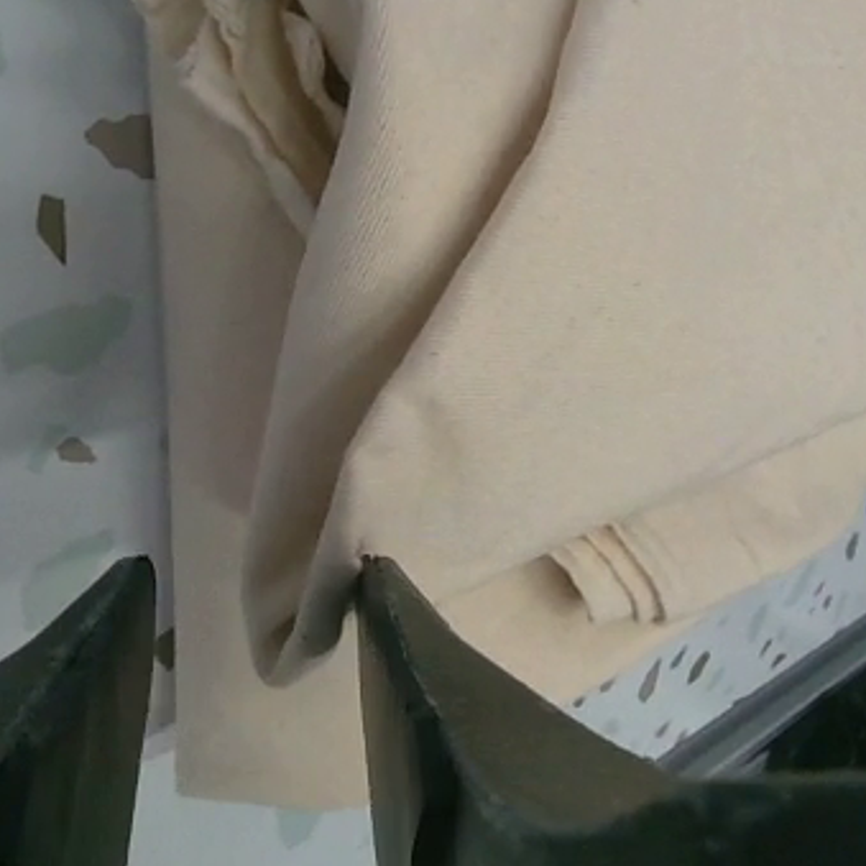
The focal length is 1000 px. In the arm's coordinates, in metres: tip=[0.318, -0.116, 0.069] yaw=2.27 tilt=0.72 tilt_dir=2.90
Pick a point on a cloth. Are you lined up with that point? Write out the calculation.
Cloth: at (662, 197)
Going straight down, the gripper lands at: (233, 547)
Error right in the image ≈ 0.072 m
Error up in the image ≈ 0.048 m
Image right, in the arm's axes = (cos(yaw), sin(yaw)) = (cos(2.27), sin(2.27)) = (-0.644, 0.765)
Image up, in the arm's axes = (-sin(yaw), cos(yaw)) = (-0.765, -0.644)
Move = error right × image right + error up × image up = 0.072 × (-0.644, 0.765) + 0.048 × (-0.765, -0.644) = (-0.083, 0.024) m
Target = tip + move = (0.318, -0.116) + (-0.083, 0.024) = (0.235, -0.092) m
Distance to move = √((-0.083)² + 0.024²) = 0.086 m
Lined up (within 0.02 m)? 0.086 ≥ 0.02, so no
